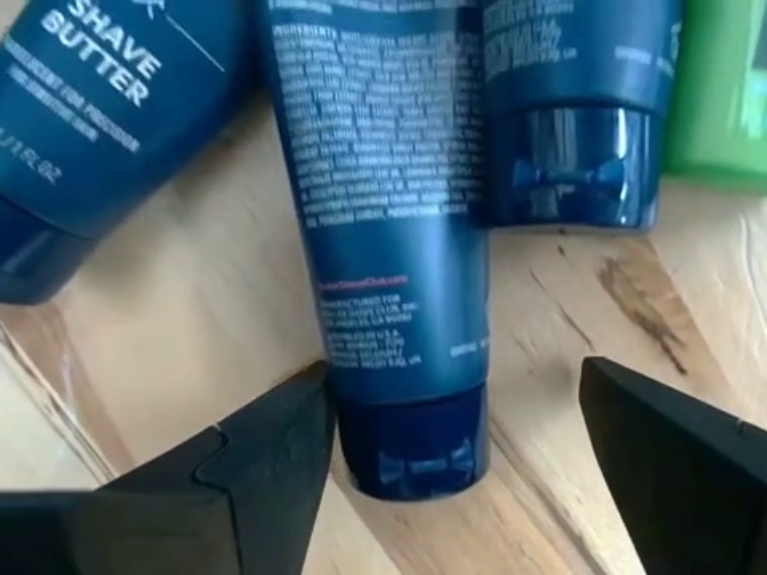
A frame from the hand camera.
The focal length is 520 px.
How far is the dark navy tube near column 374, row 66 from the end of the gripper fingers? [mm] No need to be exact.
=> ~63 millimetres
